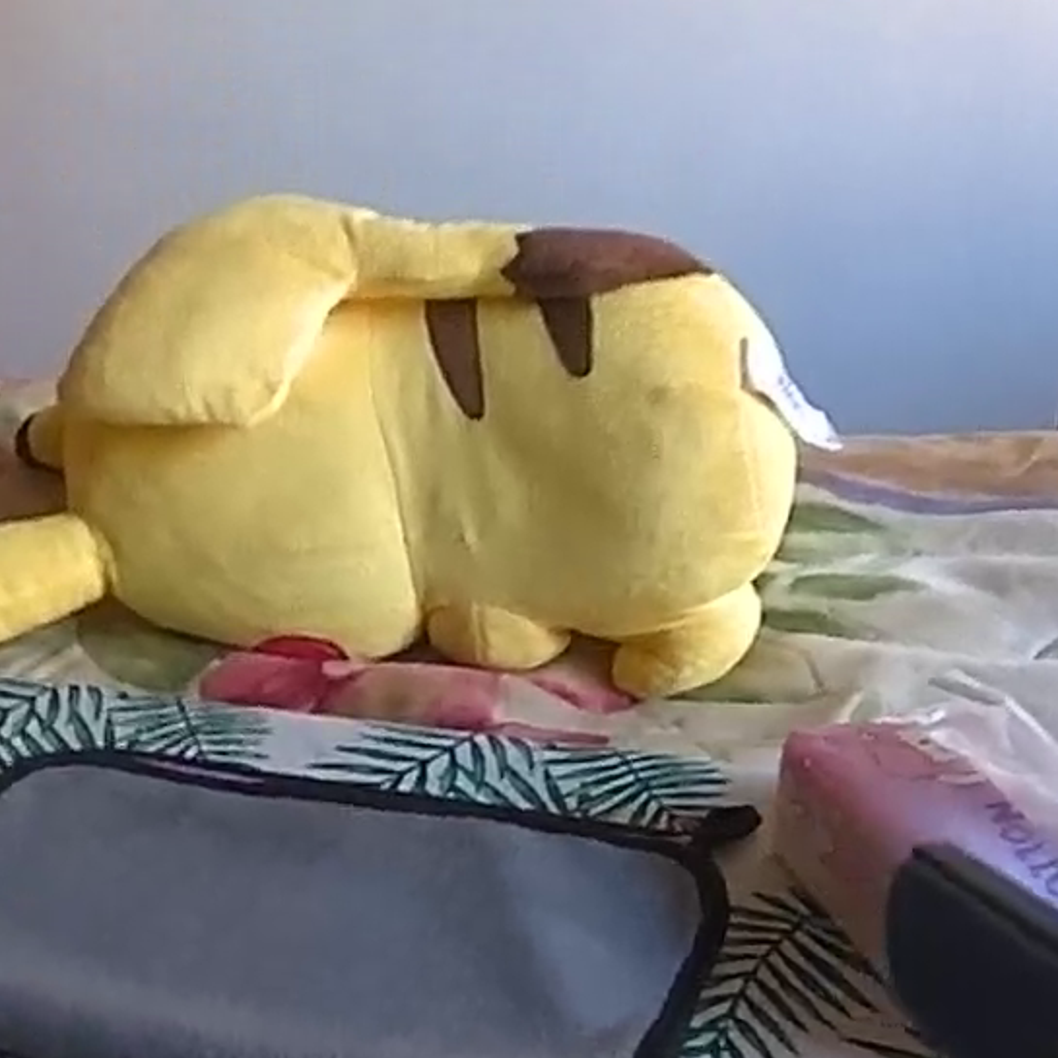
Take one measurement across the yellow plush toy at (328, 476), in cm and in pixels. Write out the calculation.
True span ≈ 21.6 cm
Endpoints: (321, 638), (340, 207)
Apparent span = sqrt((340 - 321)^2 + (638 - 207)^2) = 431 px
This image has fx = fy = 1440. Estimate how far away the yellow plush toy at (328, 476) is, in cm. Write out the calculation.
Distance = focal length * true span / apparent span = 1440 * 21.6 / 431 = 72.2 cm
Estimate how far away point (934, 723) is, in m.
0.509
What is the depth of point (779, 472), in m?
0.679
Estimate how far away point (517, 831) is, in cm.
54.1
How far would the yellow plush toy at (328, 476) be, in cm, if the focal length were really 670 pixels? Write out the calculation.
Distance = focal length * true span / apparent span = 670 * 21.6 / 431 = 33.6 cm
